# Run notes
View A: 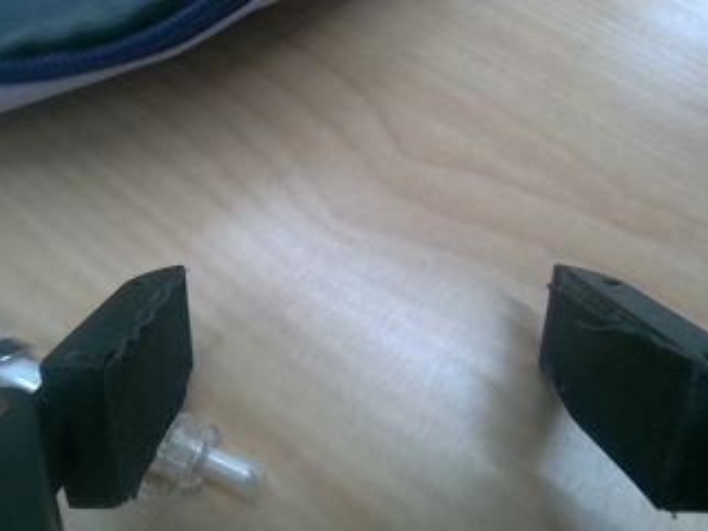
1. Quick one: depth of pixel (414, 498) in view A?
94 millimeters
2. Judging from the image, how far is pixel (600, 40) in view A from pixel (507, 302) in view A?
88 millimeters
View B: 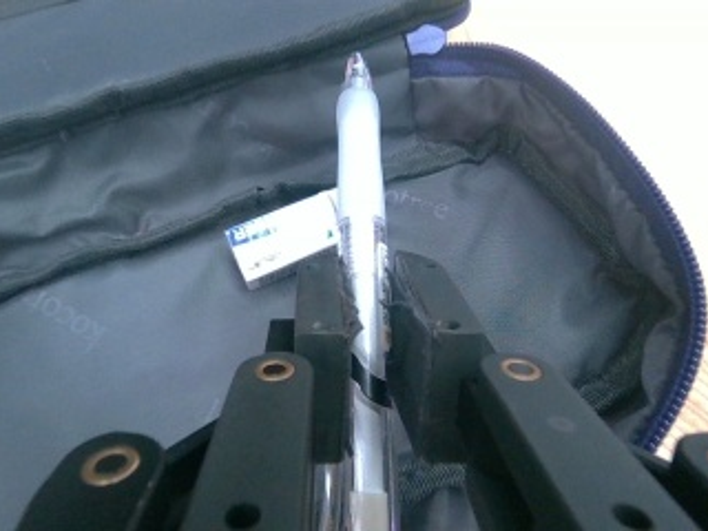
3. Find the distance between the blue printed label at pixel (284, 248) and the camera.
139 millimeters
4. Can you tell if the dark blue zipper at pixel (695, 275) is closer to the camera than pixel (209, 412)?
Yes
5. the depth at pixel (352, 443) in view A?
97 millimeters
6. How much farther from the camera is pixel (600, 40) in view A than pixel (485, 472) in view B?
73 millimeters
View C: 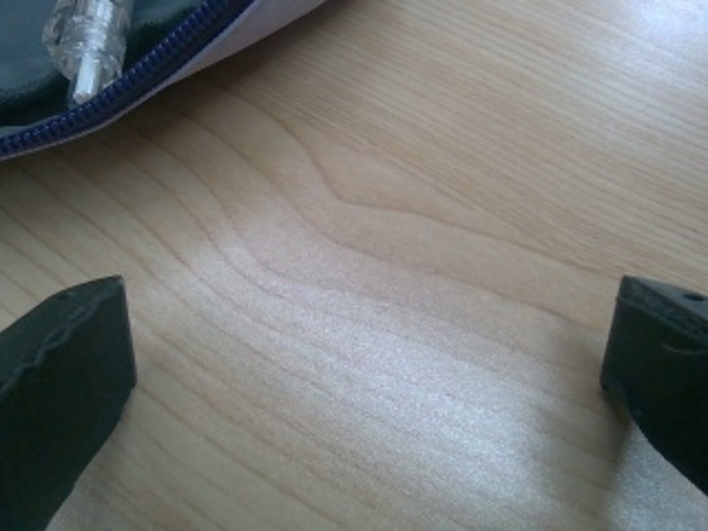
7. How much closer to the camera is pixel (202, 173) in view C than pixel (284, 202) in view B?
38 millimeters
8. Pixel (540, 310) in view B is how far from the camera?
138 millimeters
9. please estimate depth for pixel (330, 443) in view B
77 millimeters
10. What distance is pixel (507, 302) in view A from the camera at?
111 millimeters
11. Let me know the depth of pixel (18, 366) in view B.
128 millimeters
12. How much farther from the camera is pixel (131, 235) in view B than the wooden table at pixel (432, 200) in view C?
32 millimeters
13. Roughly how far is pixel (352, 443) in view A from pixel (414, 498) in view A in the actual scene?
16 millimeters
